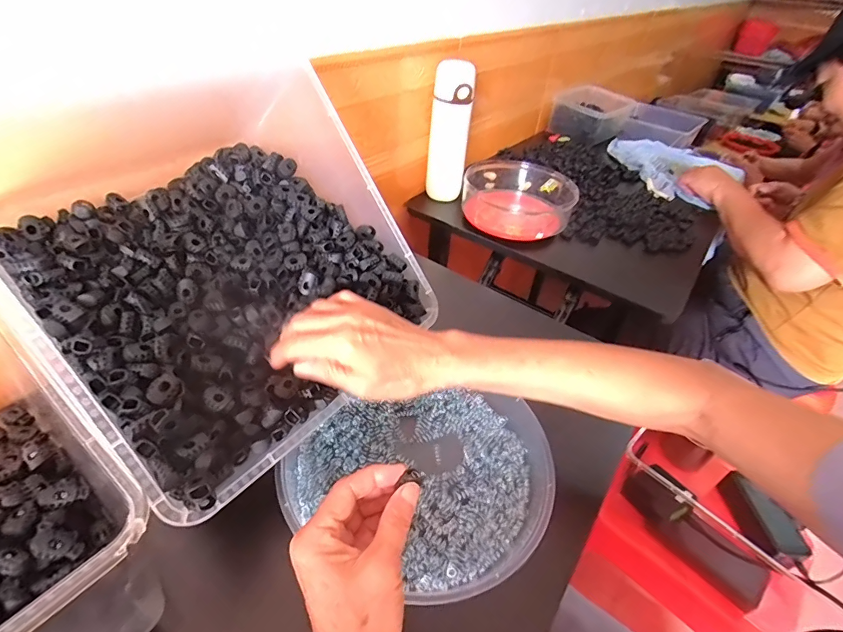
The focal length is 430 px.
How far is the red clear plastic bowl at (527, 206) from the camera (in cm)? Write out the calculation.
Endpoints: (461, 200), (578, 200)
Real span ≈ 21.8 cm
Span in the image = 578 − 461 = 117 px
Distance from the camera = focal length × real span / span in the image = 430 × 21.8 / 117 = 80.1 cm
